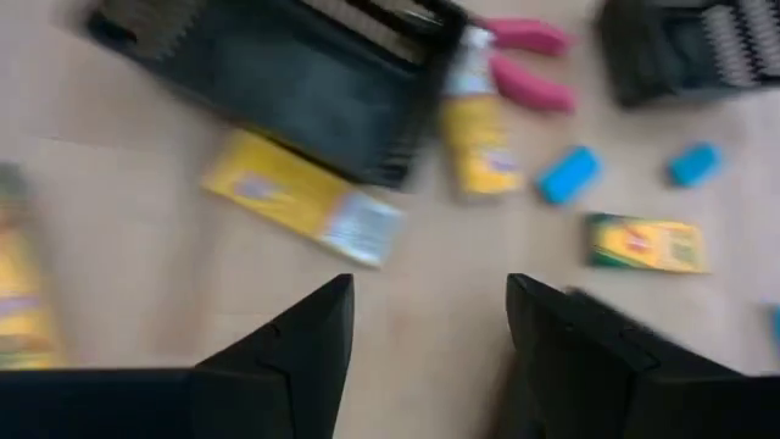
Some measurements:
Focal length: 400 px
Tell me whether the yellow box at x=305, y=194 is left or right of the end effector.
Left.
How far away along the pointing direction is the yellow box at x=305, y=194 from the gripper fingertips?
12 centimeters.
